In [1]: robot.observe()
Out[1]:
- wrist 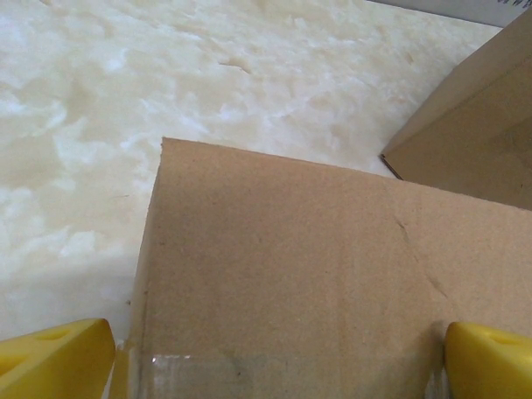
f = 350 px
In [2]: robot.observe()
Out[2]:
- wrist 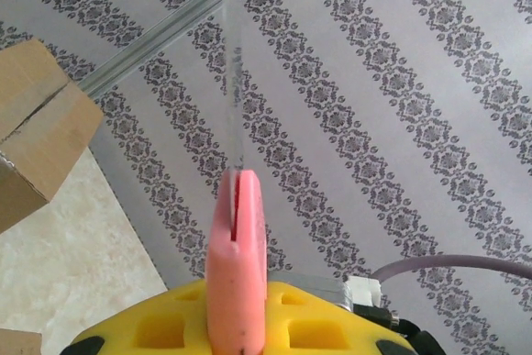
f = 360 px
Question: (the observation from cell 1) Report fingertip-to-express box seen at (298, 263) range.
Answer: Around 26 mm to the express box seen at (298, 263).

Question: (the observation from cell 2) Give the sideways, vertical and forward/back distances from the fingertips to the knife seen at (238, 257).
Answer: Should be 0 mm left, 34 mm up and 24 mm back.

